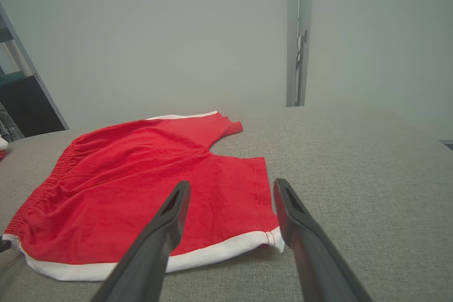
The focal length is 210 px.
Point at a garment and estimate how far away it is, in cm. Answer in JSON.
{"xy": [141, 189], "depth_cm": 26.8}
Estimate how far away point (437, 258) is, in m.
0.17
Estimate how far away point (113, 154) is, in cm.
31.4
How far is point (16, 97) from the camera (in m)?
1.28
